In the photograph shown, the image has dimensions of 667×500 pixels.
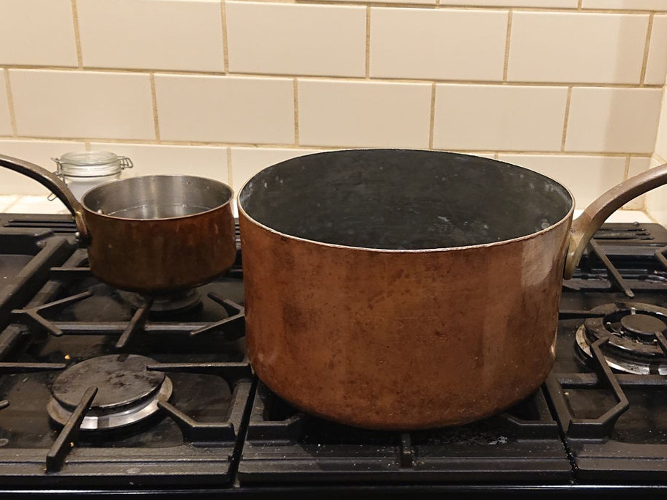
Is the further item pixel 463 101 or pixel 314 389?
pixel 463 101

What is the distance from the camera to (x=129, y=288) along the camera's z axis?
0.88 meters

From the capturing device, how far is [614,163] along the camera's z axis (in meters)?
1.16

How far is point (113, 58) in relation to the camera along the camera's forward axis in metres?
1.15

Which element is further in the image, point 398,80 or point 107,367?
point 398,80

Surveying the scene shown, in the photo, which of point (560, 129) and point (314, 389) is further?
point (560, 129)

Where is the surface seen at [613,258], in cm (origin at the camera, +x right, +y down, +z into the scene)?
(38, 1, 99)

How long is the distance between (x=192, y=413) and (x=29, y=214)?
0.58 meters

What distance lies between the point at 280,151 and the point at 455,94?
28 cm

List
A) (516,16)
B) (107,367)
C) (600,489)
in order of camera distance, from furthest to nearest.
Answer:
(516,16), (107,367), (600,489)

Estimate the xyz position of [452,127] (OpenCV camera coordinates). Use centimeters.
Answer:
(18, -19, 115)

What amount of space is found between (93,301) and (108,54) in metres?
0.41

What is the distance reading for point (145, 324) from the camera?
2.77ft

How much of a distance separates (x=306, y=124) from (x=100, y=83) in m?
0.31

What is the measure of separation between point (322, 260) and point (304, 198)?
25cm

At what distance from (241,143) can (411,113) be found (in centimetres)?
27

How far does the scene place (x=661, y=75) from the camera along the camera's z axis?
1110 mm

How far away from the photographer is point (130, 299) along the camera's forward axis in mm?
957

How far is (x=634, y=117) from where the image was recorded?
113 cm

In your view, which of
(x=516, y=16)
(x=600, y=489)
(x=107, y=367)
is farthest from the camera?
(x=516, y=16)

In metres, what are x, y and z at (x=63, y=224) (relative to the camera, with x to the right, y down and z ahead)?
(-0.39, -0.04, 1.12)

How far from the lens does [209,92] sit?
45.5 inches

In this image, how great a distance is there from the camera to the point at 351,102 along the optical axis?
3.76 feet
